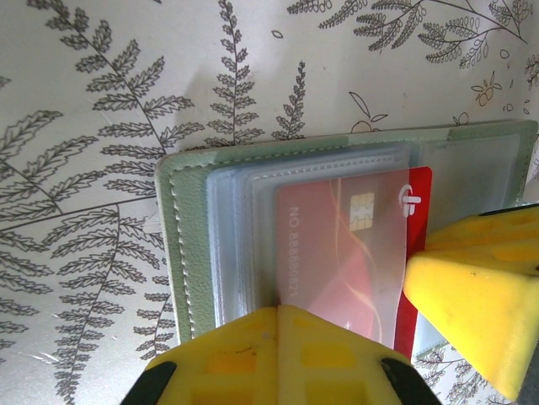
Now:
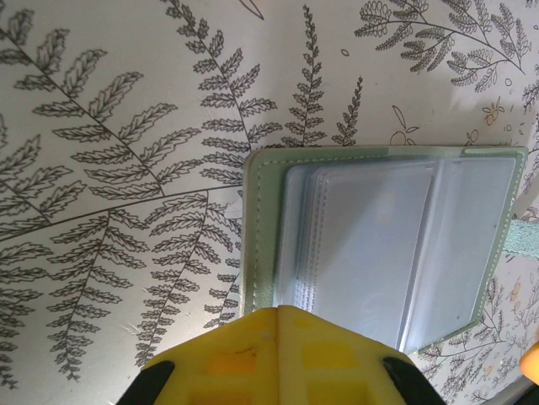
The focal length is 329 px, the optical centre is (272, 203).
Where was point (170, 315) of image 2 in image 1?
[92, 341]
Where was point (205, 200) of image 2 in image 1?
[116, 215]
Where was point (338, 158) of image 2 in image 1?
[281, 157]
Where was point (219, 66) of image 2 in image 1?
[110, 62]
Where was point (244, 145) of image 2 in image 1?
[157, 151]
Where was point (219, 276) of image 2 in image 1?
[147, 295]
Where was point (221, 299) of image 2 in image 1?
[154, 320]
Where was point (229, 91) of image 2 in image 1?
[128, 91]
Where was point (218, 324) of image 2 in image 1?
[154, 346]
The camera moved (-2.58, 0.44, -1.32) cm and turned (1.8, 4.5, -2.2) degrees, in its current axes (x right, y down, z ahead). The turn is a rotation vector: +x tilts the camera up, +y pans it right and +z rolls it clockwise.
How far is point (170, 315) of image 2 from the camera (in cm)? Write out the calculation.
Match in image 1: (92, 341)
Lens distortion: small
Without the rotation = (92, 341) rotated by (-1.8, -4.5, 2.2) degrees = (48, 352)
Parallax in x = 48 - 170 = -122 px
Pixels from centre = 48 - 272 = -224 px
Depth = (focal length * move right - pixels from centre * move ahead) / parallax = (329 * (-2.58) - (-224) * (-1.32)) / (-122) = (-848.82 - 295.68) / (-122) = -1144.5 / (-122) = 9.4 cm
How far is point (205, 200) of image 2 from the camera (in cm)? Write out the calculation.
Match in image 1: (116, 215)
Lens distortion: small
Without the rotation = (116, 215) rotated by (-1.8, -4.5, 2.2) degrees = (82, 219)
Parallax in x = 82 - 205 = -123 px
Pixels from centre = 82 - 272 = -190 px
Depth = (focal length * move right - pixels from centre * move ahead) / parallax = (329 * (-2.58) - (-190) * (-1.32)) / (-123) = (-848.82 - 250.8) / (-123) = -1099.62 / (-123) = 8.9 cm
